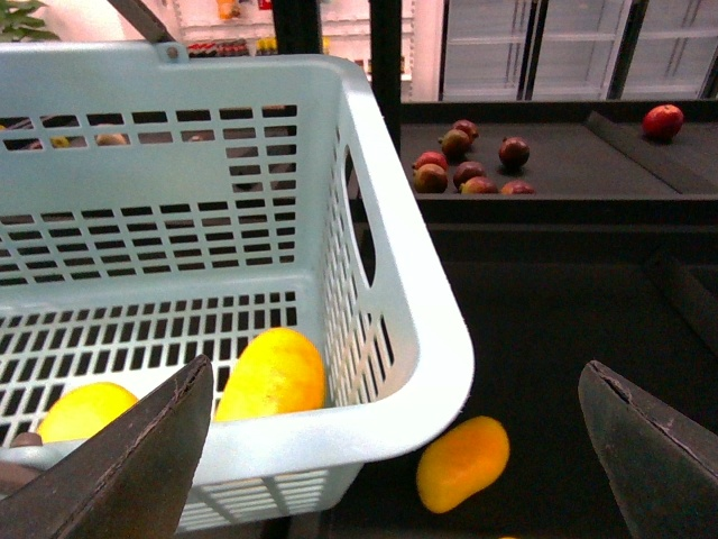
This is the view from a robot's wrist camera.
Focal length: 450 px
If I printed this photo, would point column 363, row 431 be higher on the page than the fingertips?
No.
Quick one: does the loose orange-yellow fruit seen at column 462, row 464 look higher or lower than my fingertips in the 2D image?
The loose orange-yellow fruit seen at column 462, row 464 is lower in the 2D image.
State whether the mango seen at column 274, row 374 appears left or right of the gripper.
Left!
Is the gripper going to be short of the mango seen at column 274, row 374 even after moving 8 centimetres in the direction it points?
Yes.
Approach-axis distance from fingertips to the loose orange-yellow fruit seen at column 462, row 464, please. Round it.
0.18 metres ahead.
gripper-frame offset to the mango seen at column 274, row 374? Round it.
Move the gripper 0.06 metres left, 0.11 metres down and 0.12 metres forward.
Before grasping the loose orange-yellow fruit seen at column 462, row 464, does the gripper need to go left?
No.
